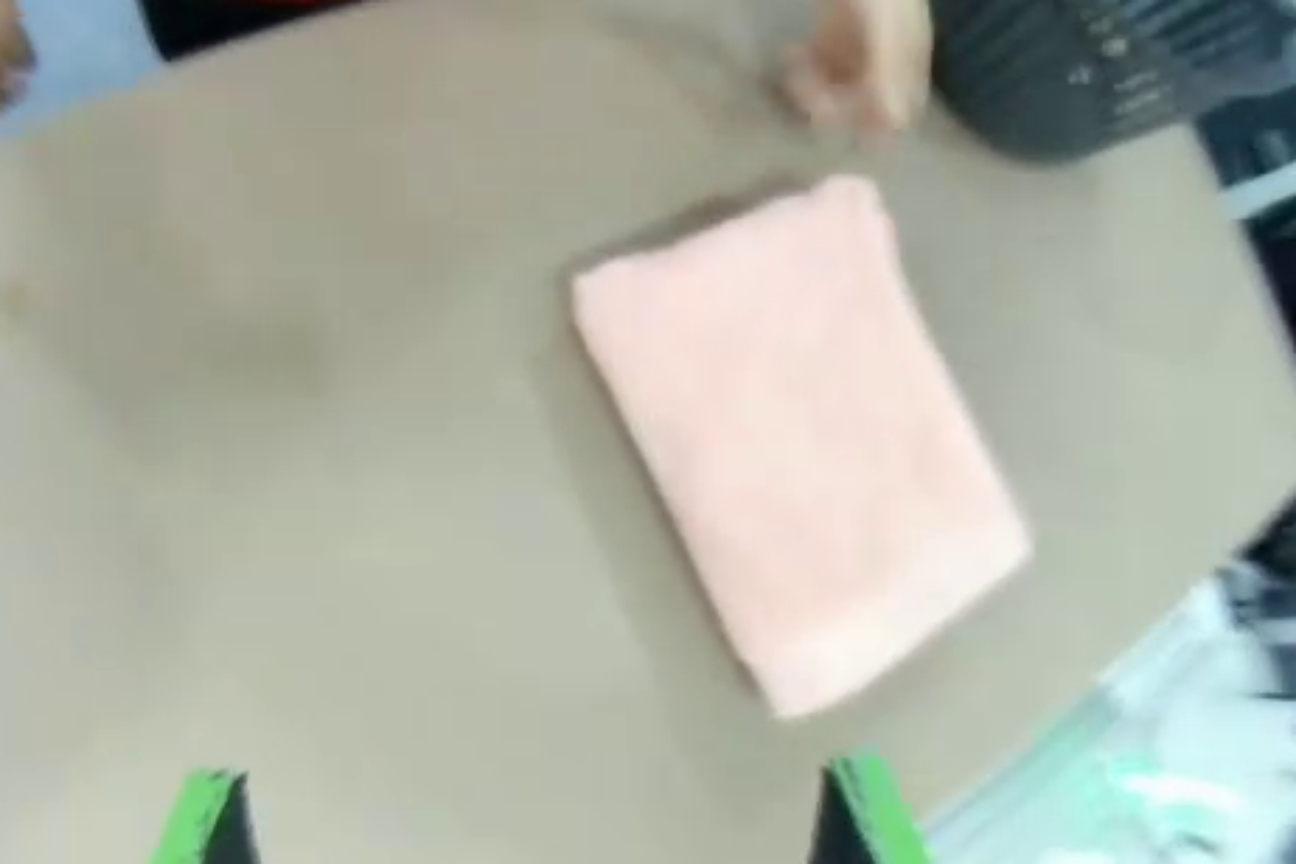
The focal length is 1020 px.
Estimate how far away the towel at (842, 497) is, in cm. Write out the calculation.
Physical size ~ 25.8 cm
Edge pixels: (709, 225), (916, 648)
Size in the image = sqrt((916 - 709)**2 + (648 - 225)**2) = 471 px
Distance = focal length * physical size / size in the image = 1020 * 25.8 / 471 = 55.9 cm
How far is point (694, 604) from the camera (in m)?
0.560
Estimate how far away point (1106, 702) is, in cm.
81.9
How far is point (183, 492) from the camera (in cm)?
49.1
